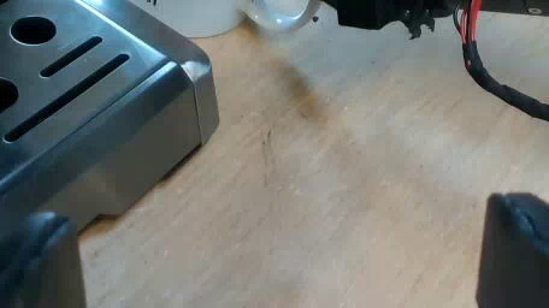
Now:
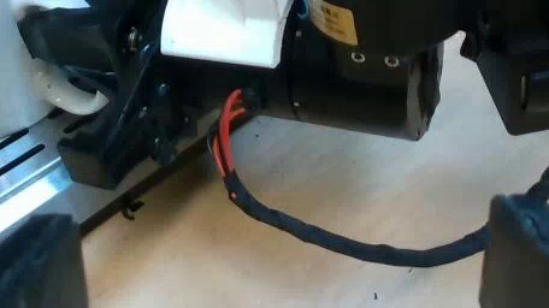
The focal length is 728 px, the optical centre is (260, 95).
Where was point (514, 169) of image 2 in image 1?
out of view
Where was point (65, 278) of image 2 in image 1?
on the gripper
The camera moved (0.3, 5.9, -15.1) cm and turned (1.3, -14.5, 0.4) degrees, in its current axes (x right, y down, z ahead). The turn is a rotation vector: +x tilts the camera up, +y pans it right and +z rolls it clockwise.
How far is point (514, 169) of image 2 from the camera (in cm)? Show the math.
In image 1: out of view, so can't triangulate
Estimated depth ≈ 44.1 cm
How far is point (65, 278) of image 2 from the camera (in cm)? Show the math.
In image 1: it moves with the camera, so can't triangulate
Estimated depth ≈ 10.9 cm
